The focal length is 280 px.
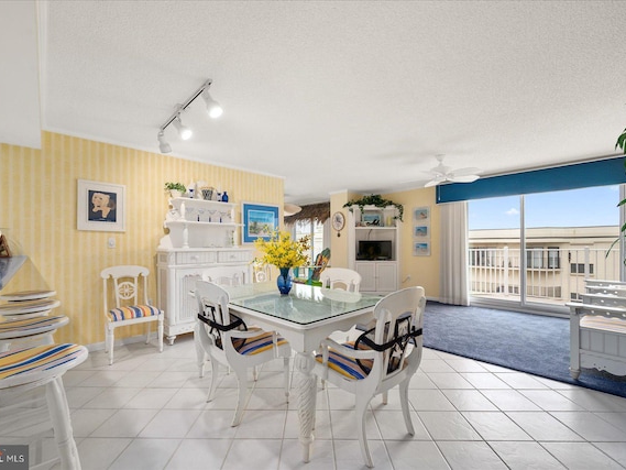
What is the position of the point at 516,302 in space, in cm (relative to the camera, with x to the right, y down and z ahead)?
(364, 120, 514)

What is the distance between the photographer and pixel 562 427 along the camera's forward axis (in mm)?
1864

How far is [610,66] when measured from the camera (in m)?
2.00

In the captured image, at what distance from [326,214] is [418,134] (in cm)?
421

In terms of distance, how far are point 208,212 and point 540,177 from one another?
17.1 ft

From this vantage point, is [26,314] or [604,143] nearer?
[26,314]

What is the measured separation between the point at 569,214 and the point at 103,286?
23.2ft

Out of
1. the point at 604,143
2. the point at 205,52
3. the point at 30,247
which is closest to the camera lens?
the point at 205,52

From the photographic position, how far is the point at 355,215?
636 centimetres

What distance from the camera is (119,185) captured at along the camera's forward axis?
126 inches

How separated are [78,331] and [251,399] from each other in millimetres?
2167

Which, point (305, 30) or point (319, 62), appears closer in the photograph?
point (305, 30)

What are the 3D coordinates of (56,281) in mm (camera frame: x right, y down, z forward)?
(-2624, 470, 2776)

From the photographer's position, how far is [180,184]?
362cm

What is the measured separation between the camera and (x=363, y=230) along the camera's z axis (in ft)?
21.4

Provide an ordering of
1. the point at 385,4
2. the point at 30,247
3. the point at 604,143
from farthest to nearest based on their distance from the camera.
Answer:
the point at 604,143
the point at 30,247
the point at 385,4

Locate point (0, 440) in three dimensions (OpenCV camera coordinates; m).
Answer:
(-1.82, 1.20, 1.57)

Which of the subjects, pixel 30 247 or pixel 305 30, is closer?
pixel 305 30

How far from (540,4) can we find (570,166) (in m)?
3.99

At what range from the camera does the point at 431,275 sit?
5.96 metres

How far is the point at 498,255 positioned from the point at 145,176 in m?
6.55

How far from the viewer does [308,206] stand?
7835 millimetres

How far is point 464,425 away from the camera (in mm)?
1877
